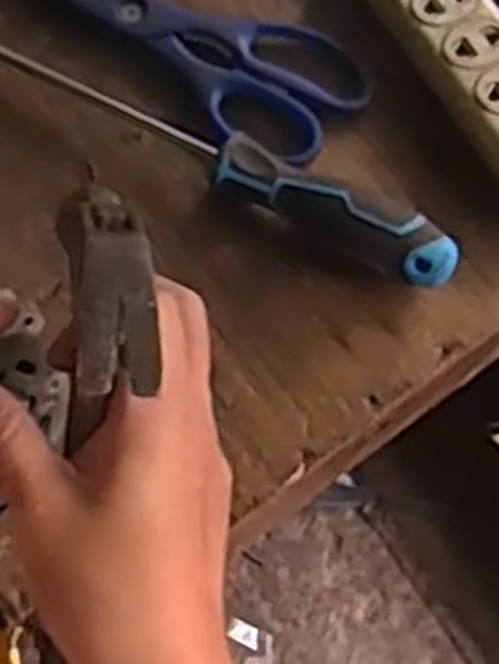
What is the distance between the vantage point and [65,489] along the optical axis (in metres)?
0.348

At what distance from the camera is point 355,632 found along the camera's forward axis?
0.787 metres

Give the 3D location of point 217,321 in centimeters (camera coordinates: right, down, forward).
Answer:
(-1.4, -0.5, 50.1)

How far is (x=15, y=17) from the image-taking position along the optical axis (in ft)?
1.802

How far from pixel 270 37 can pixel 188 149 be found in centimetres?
7.3

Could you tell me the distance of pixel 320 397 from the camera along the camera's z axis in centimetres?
49.4

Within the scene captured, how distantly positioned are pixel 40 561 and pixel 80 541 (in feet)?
0.046

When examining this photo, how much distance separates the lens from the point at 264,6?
21.93 inches

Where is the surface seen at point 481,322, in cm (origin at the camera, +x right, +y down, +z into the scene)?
(10.1, -0.5, 50.9)

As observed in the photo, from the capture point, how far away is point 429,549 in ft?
2.662

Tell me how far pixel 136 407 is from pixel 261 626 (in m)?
0.460

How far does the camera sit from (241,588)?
793 millimetres

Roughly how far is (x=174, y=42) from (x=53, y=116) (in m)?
0.069

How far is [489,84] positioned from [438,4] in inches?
1.84

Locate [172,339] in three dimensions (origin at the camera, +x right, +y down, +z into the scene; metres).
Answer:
(-0.026, 0.002, 0.379)

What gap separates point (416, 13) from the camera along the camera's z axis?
533mm

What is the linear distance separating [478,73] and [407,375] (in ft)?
0.474

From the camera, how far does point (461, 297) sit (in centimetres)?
51.2
